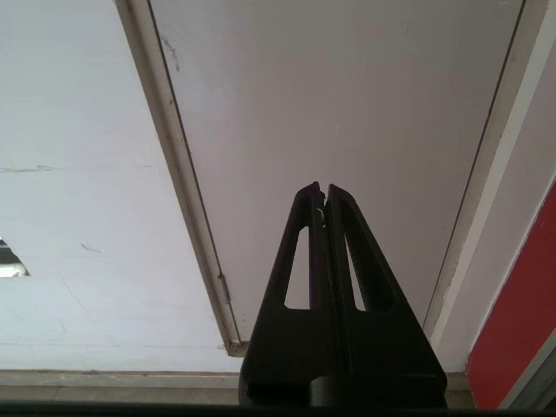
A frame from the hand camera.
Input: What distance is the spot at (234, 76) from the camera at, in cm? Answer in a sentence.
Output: The camera sees the spot at (234, 76) at a depth of 57.2 cm.
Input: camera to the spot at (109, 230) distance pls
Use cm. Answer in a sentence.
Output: The z-distance from the camera to the spot at (109, 230) is 76.1 cm.
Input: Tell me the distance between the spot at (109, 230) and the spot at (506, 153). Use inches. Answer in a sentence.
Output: The Euclidean distance from the spot at (109, 230) to the spot at (506, 153) measures 29.3 in.
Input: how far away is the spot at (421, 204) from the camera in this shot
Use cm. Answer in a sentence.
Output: The spot at (421, 204) is at a depth of 70.8 cm.
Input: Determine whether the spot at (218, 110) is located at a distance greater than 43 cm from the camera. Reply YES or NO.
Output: YES
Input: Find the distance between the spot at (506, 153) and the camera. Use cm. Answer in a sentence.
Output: In camera coordinates, the spot at (506, 153) has a depth of 59.8 cm.
